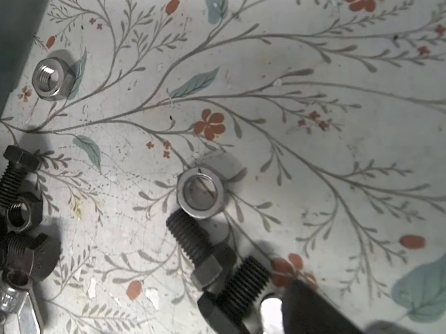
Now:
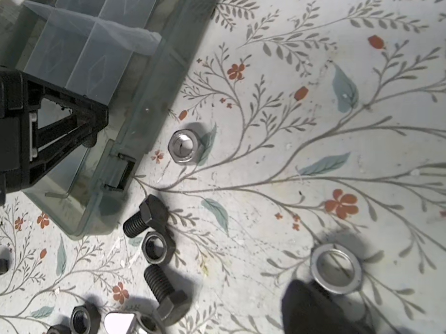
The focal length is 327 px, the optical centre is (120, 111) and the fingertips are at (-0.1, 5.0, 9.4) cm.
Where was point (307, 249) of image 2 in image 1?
[176, 176]
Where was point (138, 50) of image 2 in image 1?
out of view
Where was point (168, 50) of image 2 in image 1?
out of view
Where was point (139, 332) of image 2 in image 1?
[6, 290]
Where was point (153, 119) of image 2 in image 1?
[17, 50]
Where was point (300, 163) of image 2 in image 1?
[171, 85]
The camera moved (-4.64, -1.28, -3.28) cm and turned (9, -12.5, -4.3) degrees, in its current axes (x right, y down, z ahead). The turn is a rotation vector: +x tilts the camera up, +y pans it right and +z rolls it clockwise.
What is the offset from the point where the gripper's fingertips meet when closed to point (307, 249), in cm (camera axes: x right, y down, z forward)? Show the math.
In image 1: (176, 176)
Lens distortion: small
Without the rotation = (176, 176) rotated by (-9, 12.5, 4.3) degrees = (251, 245)
Parallax in x = 251 - 307 = -56 px
Pixels from centre = 251 - 120 = 131 px
Depth = (focal length * move right - pixels from centre * move ahead) / parallax = (327 * (-4.64) - 131 * (-3.28)) / (-56) = (-1517.28 - (-429.68)) / (-56) = -1087.6 / (-56) = 19.4 cm
Right of the camera ~ 11.1 cm
Down from the camera ~ 7.8 cm
Offset = (right, down, depth) - fingertips = (11.1, 7.8, 19.4) - (-0.1, 5.0, 9.4) = (11.2, 2.8, 10.0) cm
Would the fingertips close on that exact spot? no
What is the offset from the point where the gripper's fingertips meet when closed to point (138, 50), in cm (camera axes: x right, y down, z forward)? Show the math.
In image 1: out of view, so can't triangulate
Estimated depth ~ 29.1 cm
Right of the camera ~ 1.6 cm
Down from the camera ~ -5.1 cm
Offset = (right, down, depth) - fingertips = (1.6, -5.1, 29.1) - (-0.1, 5.0, 9.4) = (1.7, -10.1, 19.7) cm
Would the fingertips close on that exact spot? no
